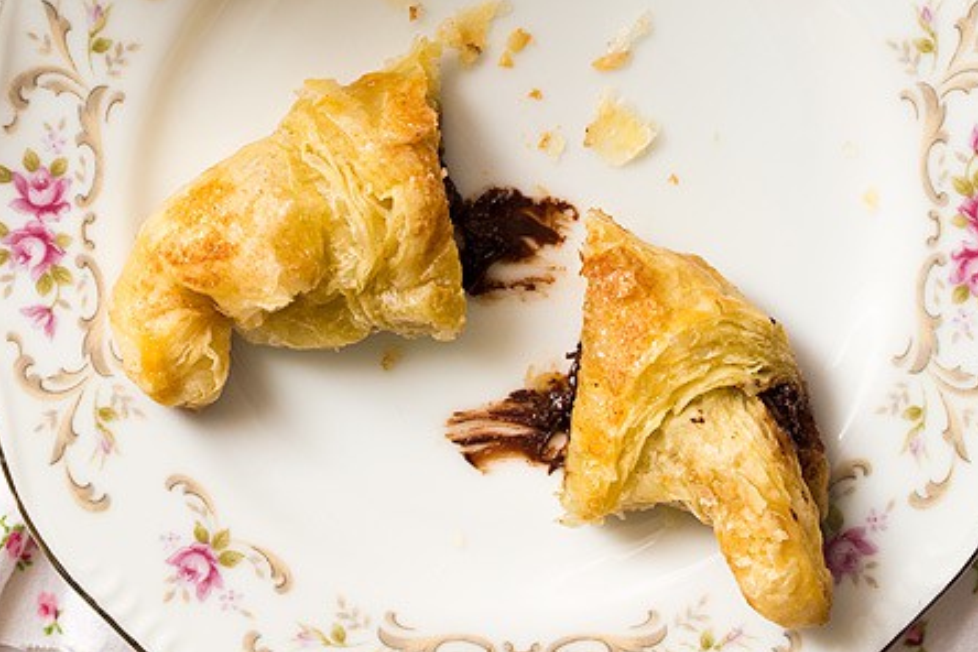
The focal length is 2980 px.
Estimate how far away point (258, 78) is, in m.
0.566
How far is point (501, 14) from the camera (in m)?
0.565
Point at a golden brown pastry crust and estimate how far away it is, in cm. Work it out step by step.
Location: (697, 419)
Endpoints: (587, 216), (816, 622)
Size in pixels = √((816 - 587)² + (622 - 216)²) = 466 px
Real size ≈ 8.5 cm
Distance from the camera = focal length × real size / size in pixels = 2980 × 8.5 / 466 = 54.4 cm
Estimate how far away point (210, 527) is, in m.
0.559
